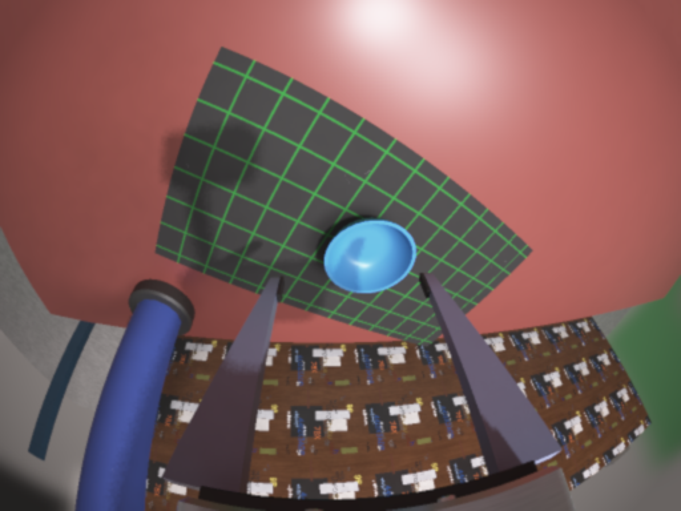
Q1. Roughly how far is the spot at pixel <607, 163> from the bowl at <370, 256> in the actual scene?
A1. 0.331 meters.

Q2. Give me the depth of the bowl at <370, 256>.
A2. 0.286 meters.

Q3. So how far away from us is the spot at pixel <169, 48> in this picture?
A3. 0.148 meters.

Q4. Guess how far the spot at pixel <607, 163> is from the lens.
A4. 0.232 meters.

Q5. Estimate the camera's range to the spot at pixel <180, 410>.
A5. 0.542 meters.

